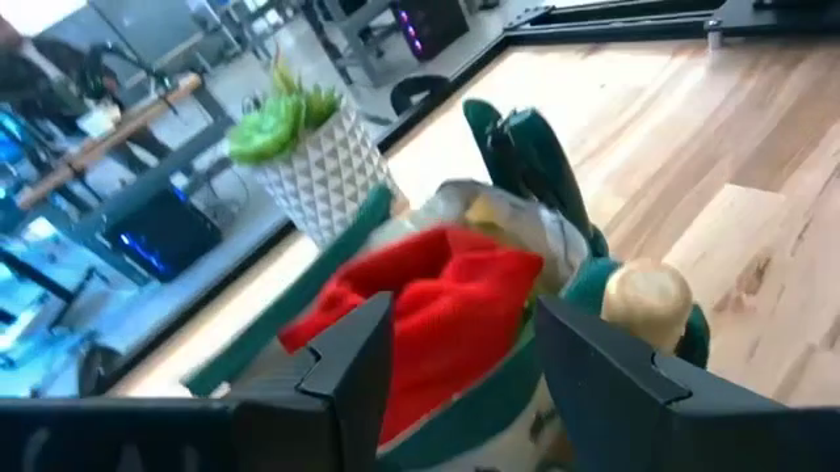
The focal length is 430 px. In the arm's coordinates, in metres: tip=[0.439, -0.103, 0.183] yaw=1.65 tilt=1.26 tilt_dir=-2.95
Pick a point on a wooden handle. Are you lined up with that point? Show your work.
Wooden handle: at (649, 299)
Going straight down, the gripper lands at: (497, 387)
Gap right in the picture ~ 0.045 m
Gap up in the picture ~ -0.004 m
Picture right, in the arm's axes = (cos(yaw), sin(yaw)) = (cos(1.65), sin(1.65)) = (-0.079, 0.997)
Picture up, in the arm's axes = (-sin(yaw), cos(yaw)) = (-0.997, -0.079)
Move = gap right * picture right + gap up * picture up = 0.045 * (-0.079, 0.997) + (-0.004) * (-0.997, -0.079) = (0.000, 0.045) m
New position = tip + move = (0.439, -0.103) + (0.000, 0.045) = (0.439, -0.058) m
Distance to move = sqrt(0.000**2 + 0.045**2) = 0.045 m
Lined up (within 0.02 m)? 0.045 >= 0.02, so no
